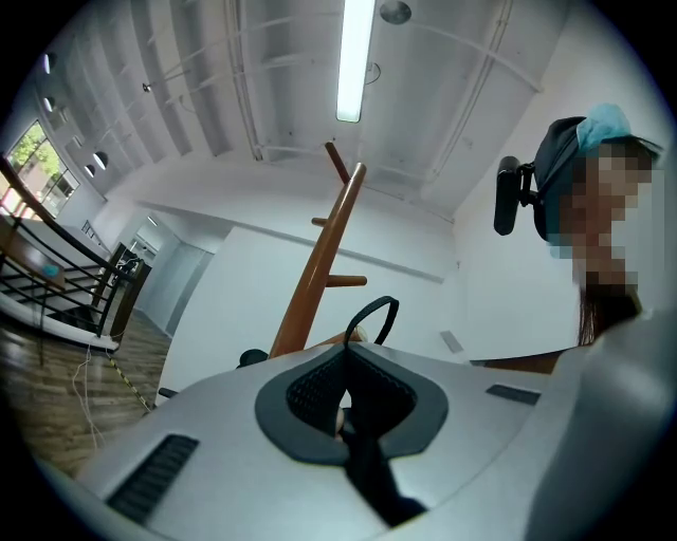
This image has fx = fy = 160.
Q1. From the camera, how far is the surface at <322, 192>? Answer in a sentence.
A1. The camera is separated from the surface at <322, 192> by 183.8 centimetres.

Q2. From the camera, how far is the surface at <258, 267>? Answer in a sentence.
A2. The camera is separated from the surface at <258, 267> by 137.5 centimetres.

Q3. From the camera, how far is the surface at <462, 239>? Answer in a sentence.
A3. The camera is separated from the surface at <462, 239> by 154.5 centimetres.

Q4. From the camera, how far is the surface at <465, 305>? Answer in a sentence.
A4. The camera is separated from the surface at <465, 305> by 128.5 centimetres.

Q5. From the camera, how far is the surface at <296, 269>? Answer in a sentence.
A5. The camera is separated from the surface at <296, 269> by 140.5 centimetres.

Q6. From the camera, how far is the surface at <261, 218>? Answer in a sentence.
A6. The camera is separated from the surface at <261, 218> by 159.7 centimetres.

